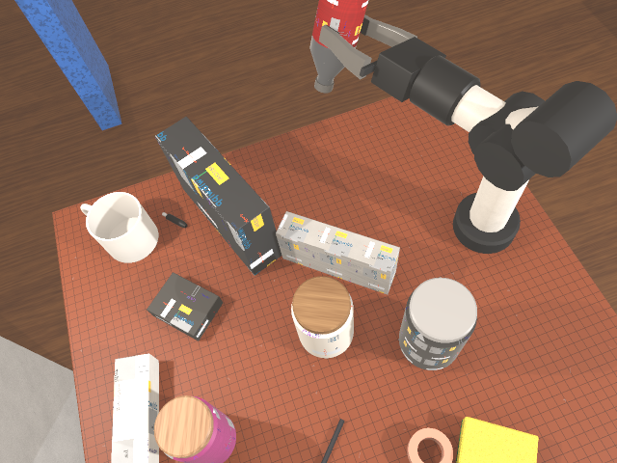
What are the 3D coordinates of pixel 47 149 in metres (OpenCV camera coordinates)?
(-0.960, -0.300, 1.888)

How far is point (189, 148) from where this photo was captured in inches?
28.79

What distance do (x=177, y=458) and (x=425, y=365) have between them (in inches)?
12.82

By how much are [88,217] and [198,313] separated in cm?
22.3

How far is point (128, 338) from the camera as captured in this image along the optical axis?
758 millimetres

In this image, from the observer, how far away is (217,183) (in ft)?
2.291

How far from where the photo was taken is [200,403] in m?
0.578

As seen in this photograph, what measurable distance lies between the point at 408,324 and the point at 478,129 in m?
0.253

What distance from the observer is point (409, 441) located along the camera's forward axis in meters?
0.657

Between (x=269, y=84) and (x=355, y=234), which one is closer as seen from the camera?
(x=355, y=234)

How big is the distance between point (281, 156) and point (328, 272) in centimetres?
23.6

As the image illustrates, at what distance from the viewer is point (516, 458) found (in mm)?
620

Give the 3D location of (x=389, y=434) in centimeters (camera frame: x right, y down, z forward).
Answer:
(10.5, 26.2, 66.8)

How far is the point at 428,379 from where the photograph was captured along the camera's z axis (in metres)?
0.696

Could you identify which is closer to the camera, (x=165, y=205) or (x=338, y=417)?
(x=338, y=417)

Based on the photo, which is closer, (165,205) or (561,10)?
(165,205)

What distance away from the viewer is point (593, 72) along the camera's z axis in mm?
1849
